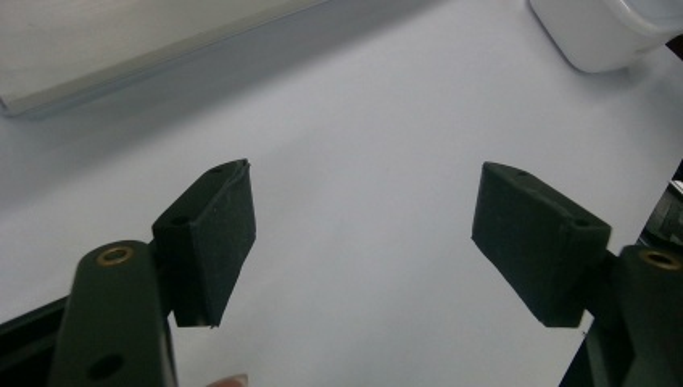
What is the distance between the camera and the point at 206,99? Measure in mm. 217 mm
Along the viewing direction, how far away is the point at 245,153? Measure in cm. 21.0 cm
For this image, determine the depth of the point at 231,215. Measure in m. 0.090 m
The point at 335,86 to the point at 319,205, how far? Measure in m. 0.095 m
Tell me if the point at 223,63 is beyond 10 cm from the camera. yes
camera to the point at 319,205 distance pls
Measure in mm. 211 mm
